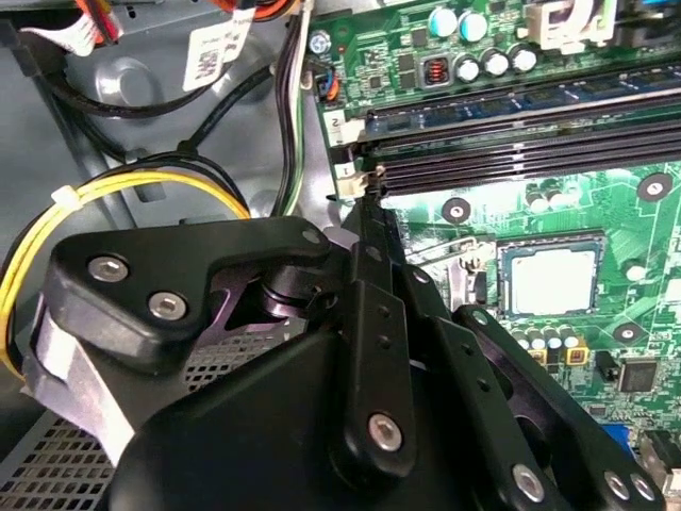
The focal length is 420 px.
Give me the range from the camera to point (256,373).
about 2.8 inches
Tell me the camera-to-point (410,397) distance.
about 2.9 inches
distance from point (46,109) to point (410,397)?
about 7.2 inches
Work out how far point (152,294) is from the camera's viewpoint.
about 2.8 inches
